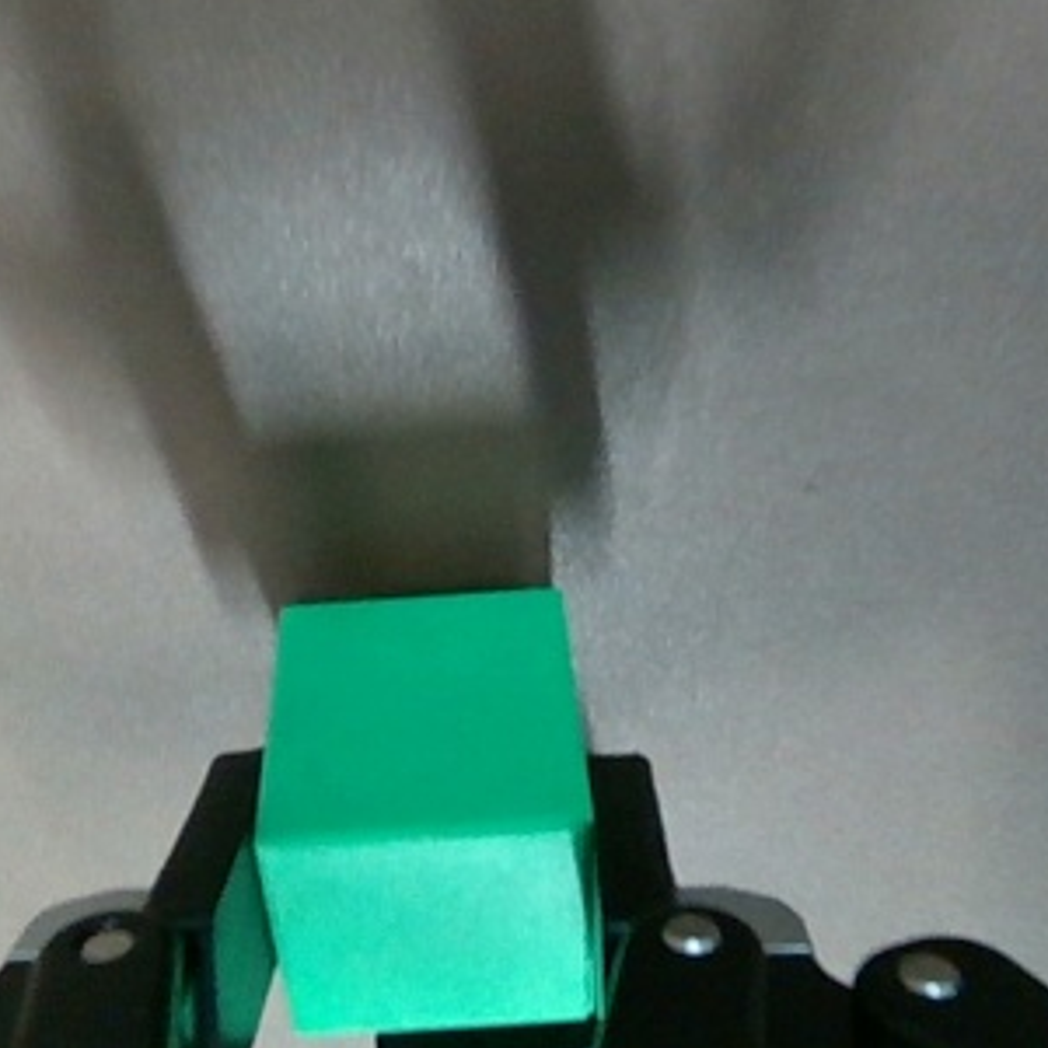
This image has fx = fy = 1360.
Operator: Tell me the width of the green cube @ [424, 805] in the real world.
(A) 0.158 meters (B) 0.034 meters (C) 0.073 meters (D) 0.342 meters
Robot: B
Operator: I'm curious how long the green cube @ [424, 805] is.
(A) 0.111 meters (B) 0.073 meters (C) 0.048 meters (D) 0.031 meters
Robot: C
